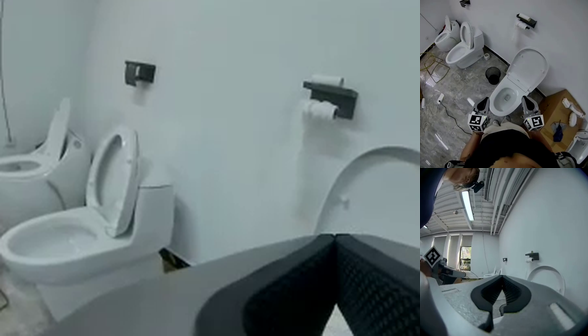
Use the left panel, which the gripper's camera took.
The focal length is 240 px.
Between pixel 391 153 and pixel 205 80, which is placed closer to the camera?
pixel 391 153

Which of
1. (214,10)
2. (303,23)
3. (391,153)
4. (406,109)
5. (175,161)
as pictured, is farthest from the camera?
(175,161)

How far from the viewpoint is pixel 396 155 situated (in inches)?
18.67

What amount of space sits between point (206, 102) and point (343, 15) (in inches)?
27.81

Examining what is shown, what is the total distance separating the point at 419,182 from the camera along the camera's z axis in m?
0.445

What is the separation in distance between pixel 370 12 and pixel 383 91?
0.292m

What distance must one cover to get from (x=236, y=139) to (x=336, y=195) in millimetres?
570

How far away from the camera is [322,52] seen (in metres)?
0.735

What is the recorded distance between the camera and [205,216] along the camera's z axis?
127.2cm

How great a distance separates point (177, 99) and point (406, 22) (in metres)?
1.096

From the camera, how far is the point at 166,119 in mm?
1376

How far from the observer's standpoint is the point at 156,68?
140.1 cm

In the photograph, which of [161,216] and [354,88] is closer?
[354,88]

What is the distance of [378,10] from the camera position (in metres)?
0.563

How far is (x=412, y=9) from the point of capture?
1.577 feet

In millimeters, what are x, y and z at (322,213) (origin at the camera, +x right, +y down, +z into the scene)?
(270, 125, 586)

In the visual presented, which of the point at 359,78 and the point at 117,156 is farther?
the point at 117,156

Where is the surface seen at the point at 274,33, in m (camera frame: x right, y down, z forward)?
(0.217, -0.523, 0.857)

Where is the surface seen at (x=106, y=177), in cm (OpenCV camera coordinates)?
(-47.3, 5.2, 122.2)

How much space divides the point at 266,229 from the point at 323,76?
0.657 meters

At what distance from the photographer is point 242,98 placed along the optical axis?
3.304 feet

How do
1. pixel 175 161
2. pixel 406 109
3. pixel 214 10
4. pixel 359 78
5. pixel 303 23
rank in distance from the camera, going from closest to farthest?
1. pixel 406 109
2. pixel 359 78
3. pixel 303 23
4. pixel 214 10
5. pixel 175 161

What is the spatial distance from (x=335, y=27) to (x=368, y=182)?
568 millimetres
